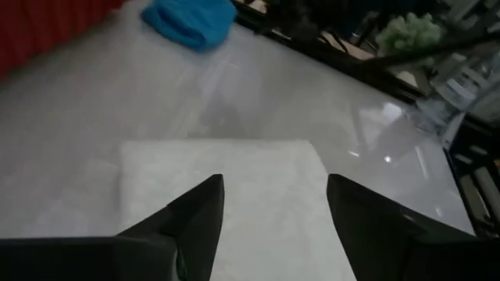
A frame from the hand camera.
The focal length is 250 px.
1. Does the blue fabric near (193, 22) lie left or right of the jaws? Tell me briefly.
left
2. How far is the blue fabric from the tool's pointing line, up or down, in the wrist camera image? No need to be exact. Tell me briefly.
Jog 4 in up.
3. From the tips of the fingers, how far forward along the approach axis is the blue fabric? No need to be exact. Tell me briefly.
Looks like 16 in.
